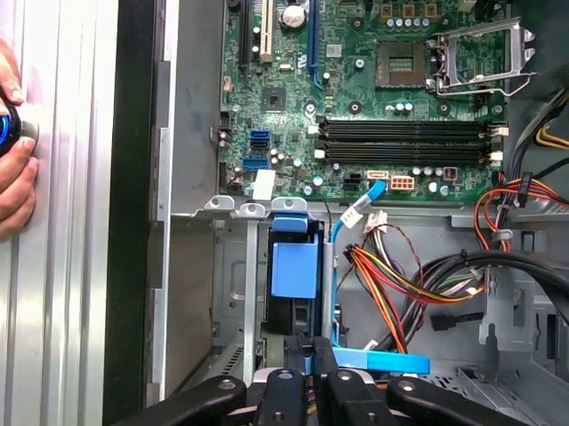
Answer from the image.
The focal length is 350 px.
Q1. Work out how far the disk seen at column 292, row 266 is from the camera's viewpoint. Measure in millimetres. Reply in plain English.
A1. Roughly 169 mm.

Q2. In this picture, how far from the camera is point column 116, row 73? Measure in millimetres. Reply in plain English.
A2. Maybe 163 mm.

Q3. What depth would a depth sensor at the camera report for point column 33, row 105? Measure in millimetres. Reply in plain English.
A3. That's 354 mm.

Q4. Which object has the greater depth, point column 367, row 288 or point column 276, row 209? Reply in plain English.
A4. Point column 367, row 288 is farther.

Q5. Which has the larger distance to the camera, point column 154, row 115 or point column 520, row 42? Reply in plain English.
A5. Point column 520, row 42, I'd say.

